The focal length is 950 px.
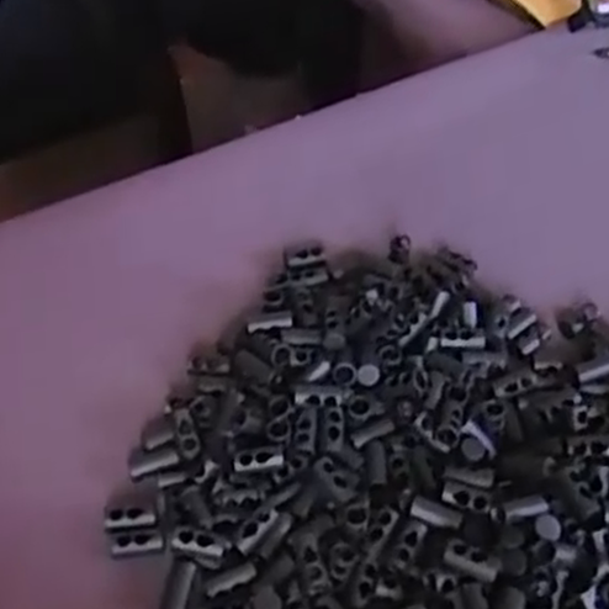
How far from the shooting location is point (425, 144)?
486 millimetres

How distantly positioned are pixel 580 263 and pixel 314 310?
17.8 cm

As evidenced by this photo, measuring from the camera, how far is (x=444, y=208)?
47.8 cm

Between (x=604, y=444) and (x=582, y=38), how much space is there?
28.0cm

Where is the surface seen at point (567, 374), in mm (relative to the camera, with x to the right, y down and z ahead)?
(107, 28, 385)

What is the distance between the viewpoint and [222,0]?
1.052 meters

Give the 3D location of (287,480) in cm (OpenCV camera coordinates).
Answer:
(-0.6, 6.4, 35.4)

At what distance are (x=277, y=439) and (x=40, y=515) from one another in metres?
0.088

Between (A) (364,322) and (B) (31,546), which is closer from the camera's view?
(B) (31,546)

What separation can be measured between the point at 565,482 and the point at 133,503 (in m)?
0.153

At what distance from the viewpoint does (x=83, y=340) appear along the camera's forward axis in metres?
0.396

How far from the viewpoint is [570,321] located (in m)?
0.406

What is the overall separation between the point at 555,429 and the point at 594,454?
0.018m

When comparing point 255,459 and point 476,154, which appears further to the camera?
point 476,154

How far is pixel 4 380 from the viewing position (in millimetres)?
383

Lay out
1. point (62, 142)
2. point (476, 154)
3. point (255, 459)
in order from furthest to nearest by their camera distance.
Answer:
1. point (62, 142)
2. point (476, 154)
3. point (255, 459)

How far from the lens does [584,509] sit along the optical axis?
1.083 feet

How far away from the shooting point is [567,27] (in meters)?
0.540

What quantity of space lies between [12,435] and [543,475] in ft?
0.649

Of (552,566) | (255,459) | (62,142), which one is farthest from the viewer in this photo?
(62,142)

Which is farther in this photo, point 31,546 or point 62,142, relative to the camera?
point 62,142

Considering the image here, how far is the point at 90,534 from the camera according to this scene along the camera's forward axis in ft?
1.122

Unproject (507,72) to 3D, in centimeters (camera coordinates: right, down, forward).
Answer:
(11.2, -12.8, 51.4)
